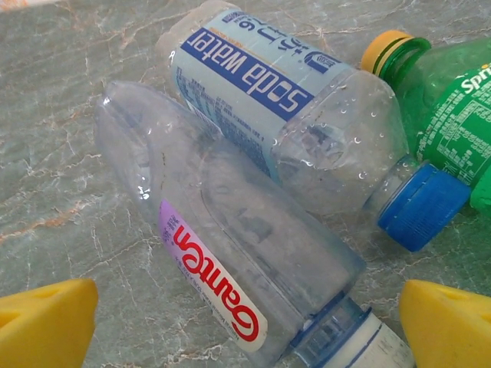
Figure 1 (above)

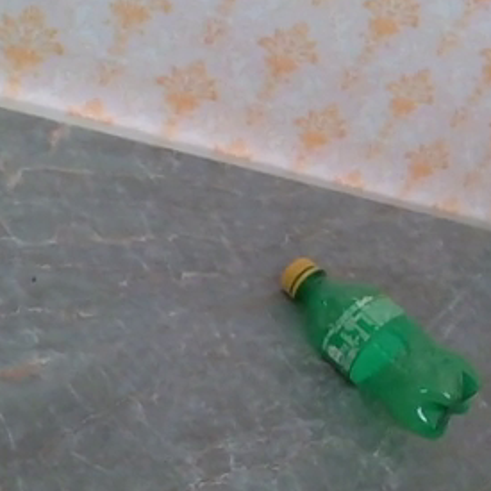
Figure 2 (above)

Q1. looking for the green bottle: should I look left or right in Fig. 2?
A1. right

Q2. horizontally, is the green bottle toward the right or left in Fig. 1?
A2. right

